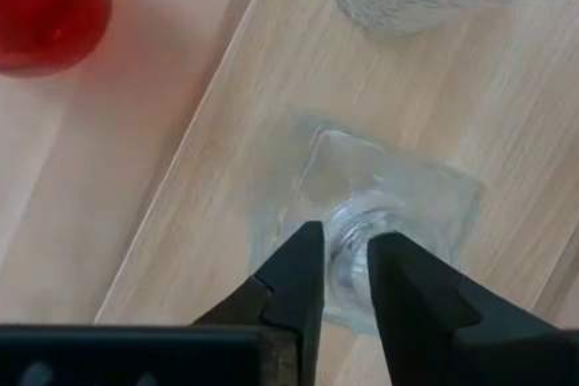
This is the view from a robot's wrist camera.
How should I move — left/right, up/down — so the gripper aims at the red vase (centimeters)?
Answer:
left: 10.6, up: 5.3
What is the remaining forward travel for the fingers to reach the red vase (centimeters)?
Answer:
5.0
